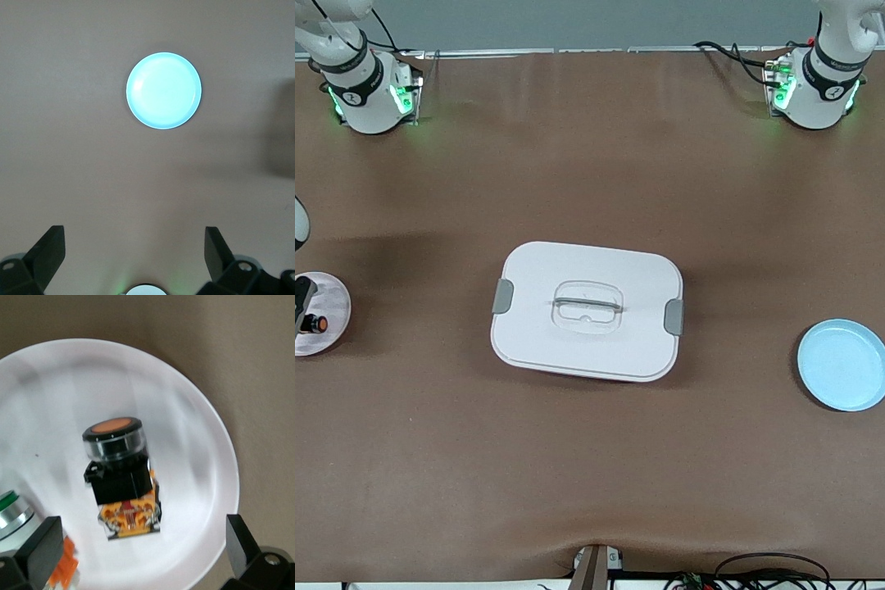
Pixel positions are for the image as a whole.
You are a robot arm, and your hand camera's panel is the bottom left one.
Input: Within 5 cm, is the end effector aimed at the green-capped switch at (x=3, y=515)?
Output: nope
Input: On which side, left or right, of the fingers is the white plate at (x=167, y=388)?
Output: right
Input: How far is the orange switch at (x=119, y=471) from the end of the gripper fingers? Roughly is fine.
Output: approx. 3 cm
